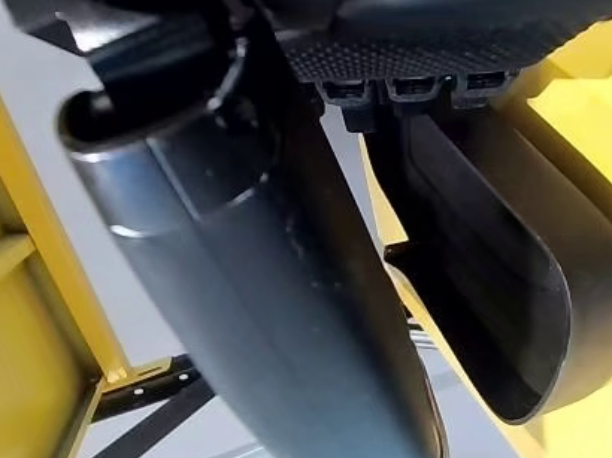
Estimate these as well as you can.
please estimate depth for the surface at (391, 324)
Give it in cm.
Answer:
The depth is 6.7 centimeters.
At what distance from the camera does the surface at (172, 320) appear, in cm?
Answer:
Looks like 6.4 centimeters.
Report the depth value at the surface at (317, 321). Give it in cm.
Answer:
That's 6.1 centimeters.
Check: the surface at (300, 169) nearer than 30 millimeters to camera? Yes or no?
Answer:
No
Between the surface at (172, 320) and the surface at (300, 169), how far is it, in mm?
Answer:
My estimate is 27 millimeters.
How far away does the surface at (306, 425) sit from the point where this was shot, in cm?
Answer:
6.8 centimeters or so.
